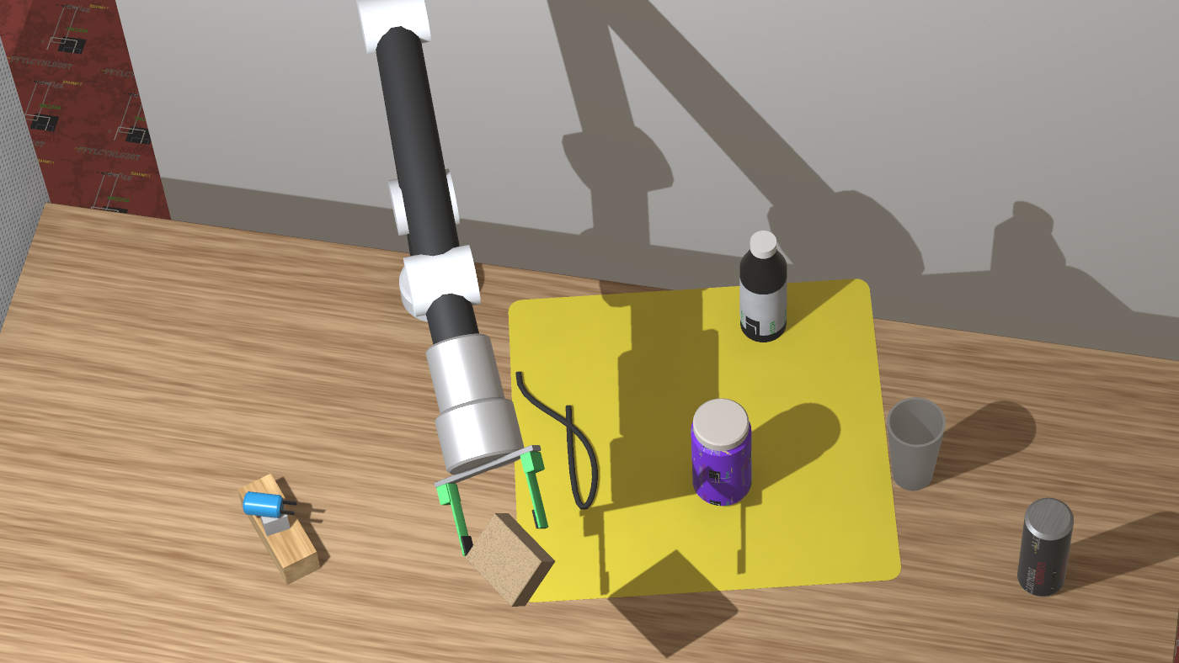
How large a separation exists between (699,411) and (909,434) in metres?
0.252

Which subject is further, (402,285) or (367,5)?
(402,285)

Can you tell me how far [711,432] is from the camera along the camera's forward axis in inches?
146.32

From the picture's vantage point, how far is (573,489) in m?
3.832

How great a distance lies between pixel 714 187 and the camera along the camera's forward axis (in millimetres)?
4414

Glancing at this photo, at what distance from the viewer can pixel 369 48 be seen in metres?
3.636

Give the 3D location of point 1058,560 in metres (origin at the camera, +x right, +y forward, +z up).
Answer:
(0.512, 3.673, -0.250)

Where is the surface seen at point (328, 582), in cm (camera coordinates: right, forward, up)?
(-29.4, 378.7, -28.3)

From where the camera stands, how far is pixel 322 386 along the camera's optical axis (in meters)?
3.932

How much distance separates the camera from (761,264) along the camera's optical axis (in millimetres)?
3825

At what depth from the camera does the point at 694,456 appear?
12.338 ft

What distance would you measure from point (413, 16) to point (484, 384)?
16.55 inches

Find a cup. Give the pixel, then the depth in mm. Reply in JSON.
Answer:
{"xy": [914, 441], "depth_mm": 3817}

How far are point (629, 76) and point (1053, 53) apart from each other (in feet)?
1.794

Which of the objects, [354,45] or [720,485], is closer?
[720,485]

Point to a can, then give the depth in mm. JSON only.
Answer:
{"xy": [1045, 547], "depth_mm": 3643}

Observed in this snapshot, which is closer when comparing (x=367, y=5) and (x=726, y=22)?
(x=367, y=5)

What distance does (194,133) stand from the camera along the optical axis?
454.8 cm

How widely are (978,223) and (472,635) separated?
1010mm
